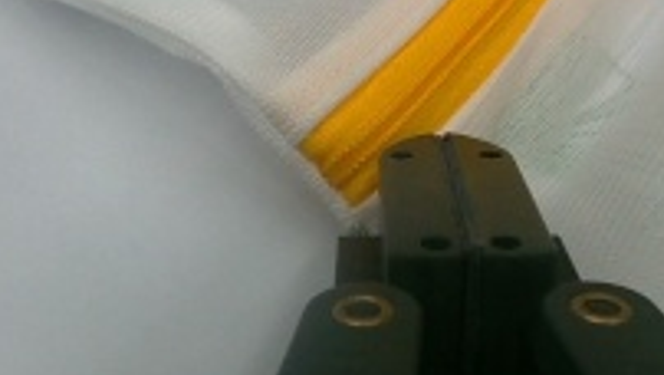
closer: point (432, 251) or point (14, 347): point (432, 251)
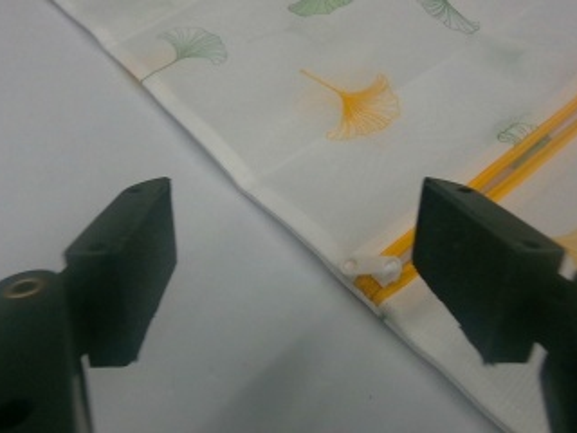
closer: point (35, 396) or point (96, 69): point (35, 396)
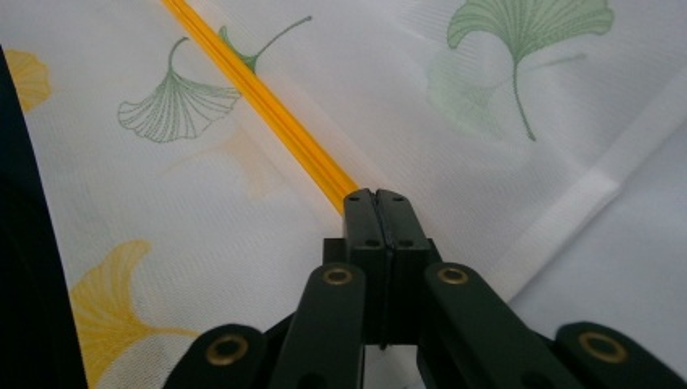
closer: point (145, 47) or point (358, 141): point (358, 141)
